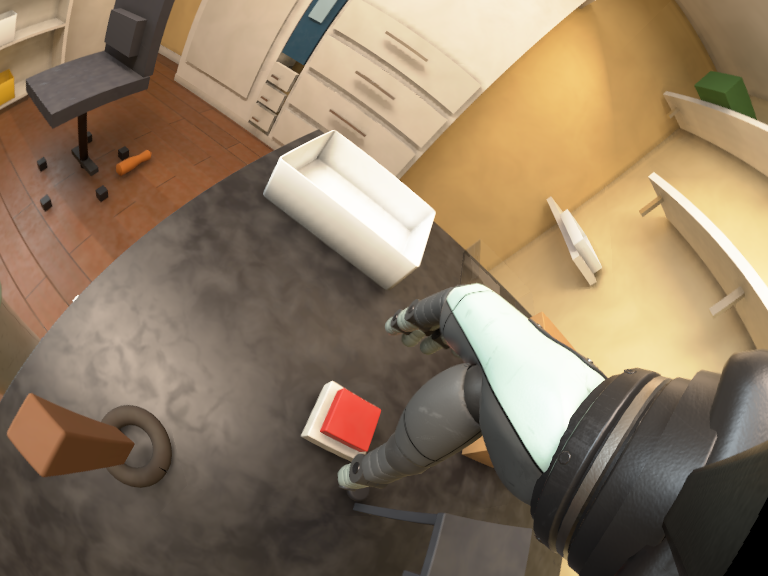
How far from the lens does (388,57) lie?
1176mm

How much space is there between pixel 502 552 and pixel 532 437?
0.27 meters

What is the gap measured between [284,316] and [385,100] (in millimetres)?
1423

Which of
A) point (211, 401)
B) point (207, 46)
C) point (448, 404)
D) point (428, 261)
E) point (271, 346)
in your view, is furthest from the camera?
point (207, 46)

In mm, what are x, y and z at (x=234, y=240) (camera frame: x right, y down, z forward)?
(-230, -73, 403)

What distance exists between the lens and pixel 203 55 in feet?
4.22

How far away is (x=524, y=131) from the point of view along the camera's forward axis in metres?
1.46

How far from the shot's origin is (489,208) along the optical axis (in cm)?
188.0

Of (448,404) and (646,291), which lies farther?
(646,291)

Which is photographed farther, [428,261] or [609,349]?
[609,349]

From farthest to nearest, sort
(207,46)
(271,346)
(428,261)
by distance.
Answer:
(207,46) → (428,261) → (271,346)

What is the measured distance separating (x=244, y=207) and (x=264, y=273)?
0.13 m

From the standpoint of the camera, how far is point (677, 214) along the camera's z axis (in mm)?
728

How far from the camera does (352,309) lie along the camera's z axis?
1.572ft

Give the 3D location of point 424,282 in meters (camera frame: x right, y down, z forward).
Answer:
(0.089, -0.012, 0.637)

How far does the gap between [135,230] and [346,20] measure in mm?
1466

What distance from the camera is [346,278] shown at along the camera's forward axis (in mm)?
505

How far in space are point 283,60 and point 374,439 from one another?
2.01 m

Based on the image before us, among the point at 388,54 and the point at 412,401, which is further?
the point at 388,54

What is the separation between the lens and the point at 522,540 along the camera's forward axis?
20.8 centimetres

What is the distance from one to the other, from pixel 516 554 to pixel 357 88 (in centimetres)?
180.7

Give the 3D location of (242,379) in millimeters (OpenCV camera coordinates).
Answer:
(-174, 112, 317)

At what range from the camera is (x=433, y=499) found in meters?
0.37
